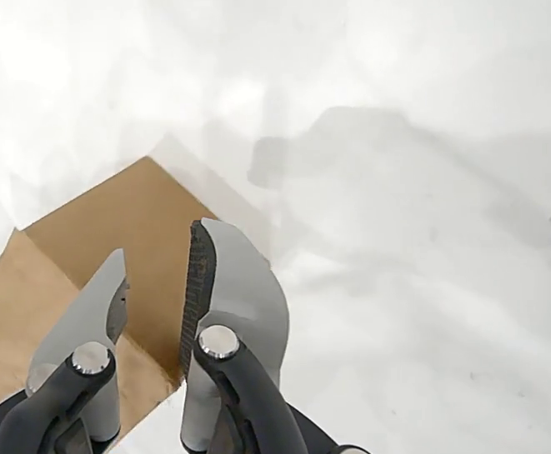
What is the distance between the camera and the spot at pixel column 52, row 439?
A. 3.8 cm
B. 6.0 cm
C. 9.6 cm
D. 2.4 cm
B.
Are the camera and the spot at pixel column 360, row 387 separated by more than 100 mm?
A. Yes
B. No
A.
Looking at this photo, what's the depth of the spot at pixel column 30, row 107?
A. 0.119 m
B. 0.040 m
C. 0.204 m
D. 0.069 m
C.
